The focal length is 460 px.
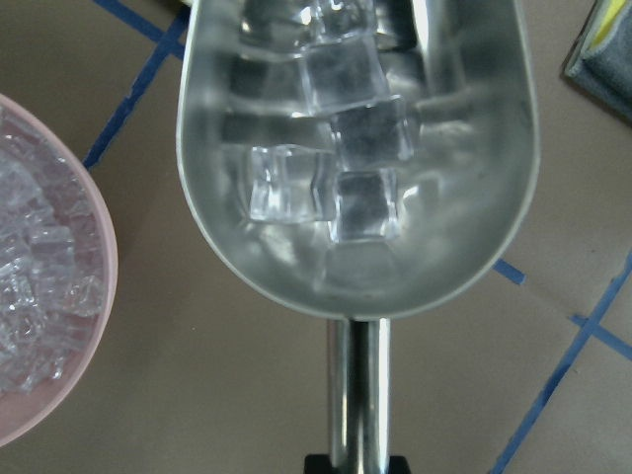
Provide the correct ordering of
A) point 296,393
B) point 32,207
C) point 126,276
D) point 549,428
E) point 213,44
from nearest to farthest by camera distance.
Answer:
1. point 213,44
2. point 32,207
3. point 126,276
4. point 296,393
5. point 549,428

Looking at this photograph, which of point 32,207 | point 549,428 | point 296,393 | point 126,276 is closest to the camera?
point 32,207

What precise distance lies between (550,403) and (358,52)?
353 millimetres

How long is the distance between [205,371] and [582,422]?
31.2 centimetres

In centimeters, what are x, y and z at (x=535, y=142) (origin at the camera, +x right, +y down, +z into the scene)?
(6.6, -2.8, 13.8)

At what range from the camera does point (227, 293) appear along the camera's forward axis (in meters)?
0.337

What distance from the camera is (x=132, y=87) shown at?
0.319 m

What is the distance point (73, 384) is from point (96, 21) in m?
0.239

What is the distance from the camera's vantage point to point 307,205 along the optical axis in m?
0.143

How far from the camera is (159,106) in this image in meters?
0.322

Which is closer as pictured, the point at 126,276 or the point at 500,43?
the point at 500,43

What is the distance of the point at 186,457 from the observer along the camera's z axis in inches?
13.46

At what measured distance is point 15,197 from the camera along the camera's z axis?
25.7 cm

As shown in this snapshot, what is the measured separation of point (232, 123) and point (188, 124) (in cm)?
1.6

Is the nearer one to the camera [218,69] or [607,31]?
[218,69]

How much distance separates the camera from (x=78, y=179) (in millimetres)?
233

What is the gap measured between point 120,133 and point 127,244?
0.078 metres

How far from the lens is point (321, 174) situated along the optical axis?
0.474 ft

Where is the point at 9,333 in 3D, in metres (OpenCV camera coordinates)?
(-0.179, 0.057, 0.265)

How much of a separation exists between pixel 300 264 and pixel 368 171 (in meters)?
0.037

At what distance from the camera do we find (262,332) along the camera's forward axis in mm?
342

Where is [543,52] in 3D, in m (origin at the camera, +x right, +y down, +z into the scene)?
(0.176, -0.142, 0.354)
